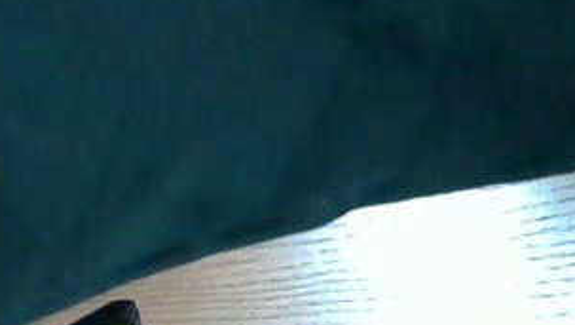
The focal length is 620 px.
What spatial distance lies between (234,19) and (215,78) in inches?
1.00

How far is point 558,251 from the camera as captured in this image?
0.713 feet

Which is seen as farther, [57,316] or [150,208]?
[57,316]

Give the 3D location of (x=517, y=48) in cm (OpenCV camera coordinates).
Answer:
(7.6, -3.8, 19.3)

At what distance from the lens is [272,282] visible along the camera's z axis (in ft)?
0.909

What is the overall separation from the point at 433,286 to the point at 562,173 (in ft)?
0.236

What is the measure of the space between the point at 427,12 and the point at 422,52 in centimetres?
1.4

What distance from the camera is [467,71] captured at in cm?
20.3

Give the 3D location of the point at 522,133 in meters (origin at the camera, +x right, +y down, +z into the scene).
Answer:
(0.082, -0.010, 0.204)

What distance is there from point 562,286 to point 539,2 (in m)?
0.108

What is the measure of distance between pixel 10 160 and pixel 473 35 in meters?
0.217

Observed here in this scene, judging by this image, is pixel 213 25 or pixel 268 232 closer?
pixel 213 25

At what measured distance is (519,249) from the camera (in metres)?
0.224

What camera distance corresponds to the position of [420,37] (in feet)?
0.675

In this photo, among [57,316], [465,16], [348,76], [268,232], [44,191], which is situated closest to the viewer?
[465,16]

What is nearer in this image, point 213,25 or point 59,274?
point 213,25

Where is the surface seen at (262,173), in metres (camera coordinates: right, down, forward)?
(-0.009, 0.004, 0.254)

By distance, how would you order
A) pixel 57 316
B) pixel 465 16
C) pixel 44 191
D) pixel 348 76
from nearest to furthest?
pixel 465 16 → pixel 348 76 → pixel 44 191 → pixel 57 316

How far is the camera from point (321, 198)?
0.249 meters

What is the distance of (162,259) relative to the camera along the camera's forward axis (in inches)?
11.53

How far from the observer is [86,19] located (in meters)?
0.259

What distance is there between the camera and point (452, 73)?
206mm
